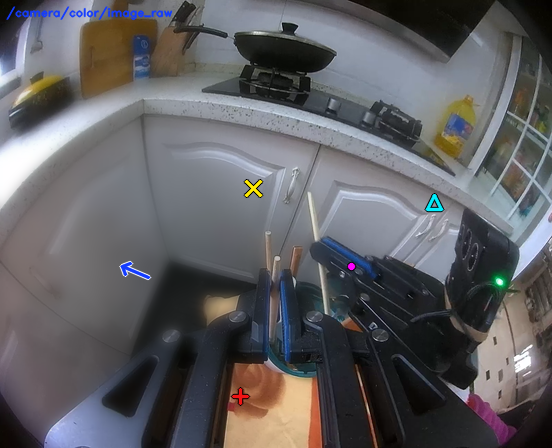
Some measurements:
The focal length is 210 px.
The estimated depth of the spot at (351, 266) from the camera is 15.6cm.
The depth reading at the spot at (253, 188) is 54.5cm.
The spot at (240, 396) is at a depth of 25.4cm.
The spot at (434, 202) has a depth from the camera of 48.4cm.
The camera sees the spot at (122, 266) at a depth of 50.6cm.
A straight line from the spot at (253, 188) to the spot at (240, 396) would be 46.9cm long.
